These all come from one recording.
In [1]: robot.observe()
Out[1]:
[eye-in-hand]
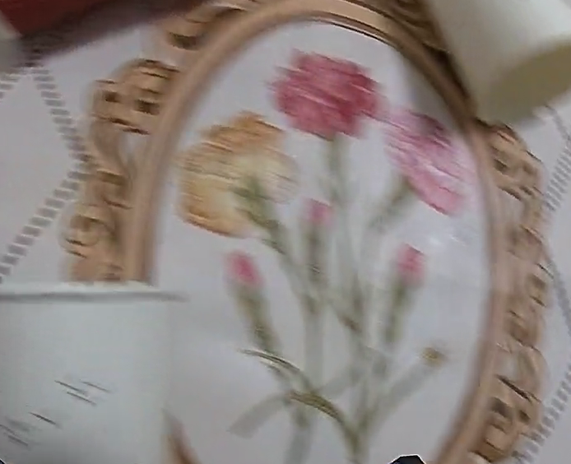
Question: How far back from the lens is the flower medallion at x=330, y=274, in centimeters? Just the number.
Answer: 19.9

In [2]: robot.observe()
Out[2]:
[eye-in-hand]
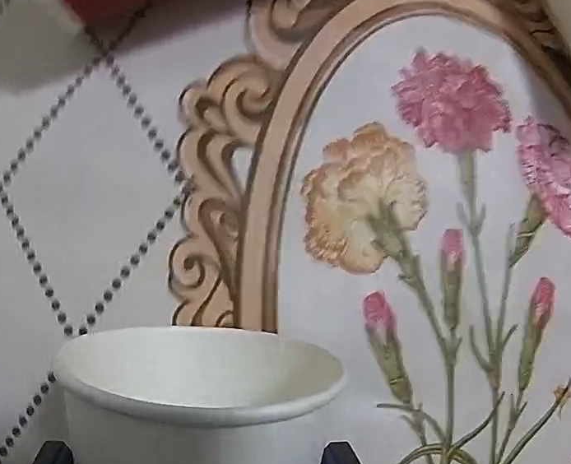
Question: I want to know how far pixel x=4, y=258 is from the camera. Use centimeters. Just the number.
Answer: 15.5

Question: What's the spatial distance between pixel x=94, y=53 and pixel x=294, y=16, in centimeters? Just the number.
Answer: 7.6

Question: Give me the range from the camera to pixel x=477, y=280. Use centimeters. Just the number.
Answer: 17.4

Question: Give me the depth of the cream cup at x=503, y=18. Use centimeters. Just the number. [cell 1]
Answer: 18.1

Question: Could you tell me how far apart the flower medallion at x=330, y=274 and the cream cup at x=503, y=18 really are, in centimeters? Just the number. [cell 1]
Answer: 13.0

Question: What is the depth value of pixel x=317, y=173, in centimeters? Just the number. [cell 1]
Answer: 20.8

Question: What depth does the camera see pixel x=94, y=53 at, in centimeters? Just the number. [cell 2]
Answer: 17.2

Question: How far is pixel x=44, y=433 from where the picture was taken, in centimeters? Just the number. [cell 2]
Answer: 14.6

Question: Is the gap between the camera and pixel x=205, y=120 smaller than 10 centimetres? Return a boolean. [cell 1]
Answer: false

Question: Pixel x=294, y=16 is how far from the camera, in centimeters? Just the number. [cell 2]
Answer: 18.3

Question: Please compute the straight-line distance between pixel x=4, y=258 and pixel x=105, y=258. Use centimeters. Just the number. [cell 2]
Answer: 3.7

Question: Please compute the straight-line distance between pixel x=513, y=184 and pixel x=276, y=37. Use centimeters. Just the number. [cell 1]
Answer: 12.8

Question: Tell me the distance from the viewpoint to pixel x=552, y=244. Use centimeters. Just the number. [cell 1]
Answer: 22.4

